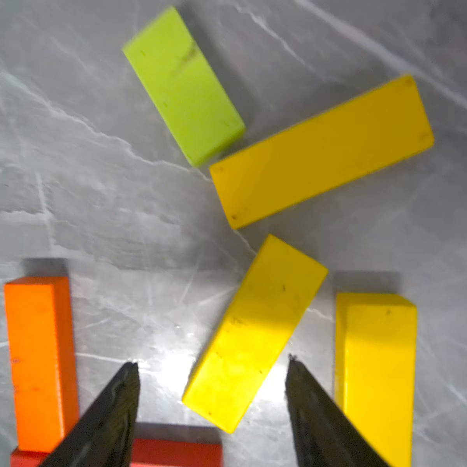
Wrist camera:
The direct distance between the short green block @ 181,83 and the yellow bar @ 282,281 works out to 97 mm.
The yellow bar @ 282,281 is roughly 31 mm across.
The span of the short green block @ 181,83 from edge to edge is 30 mm.
The distance between the lens and the yellow bar @ 282,281 is 122 mm.
Measured end to end, the yellow bar @ 282,281 is approximately 90 mm.
A ruler laid along the short green block @ 181,83 would read about 63 mm.
